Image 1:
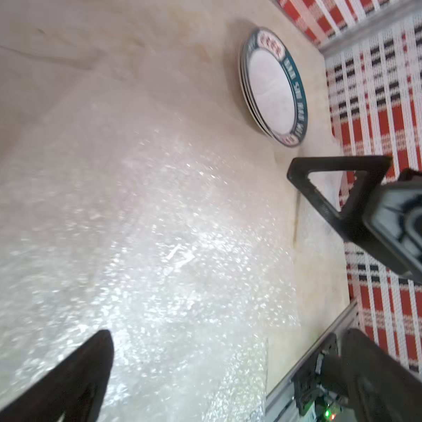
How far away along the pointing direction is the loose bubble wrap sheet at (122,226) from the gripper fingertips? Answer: Looks like 14.4 cm.
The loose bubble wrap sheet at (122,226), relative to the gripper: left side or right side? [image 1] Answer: Left!
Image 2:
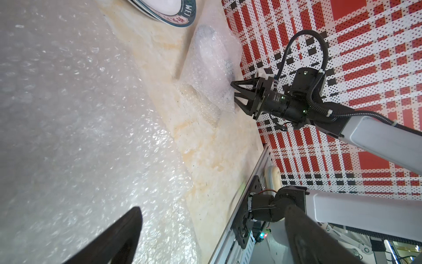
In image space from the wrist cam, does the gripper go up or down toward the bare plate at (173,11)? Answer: Shift up.
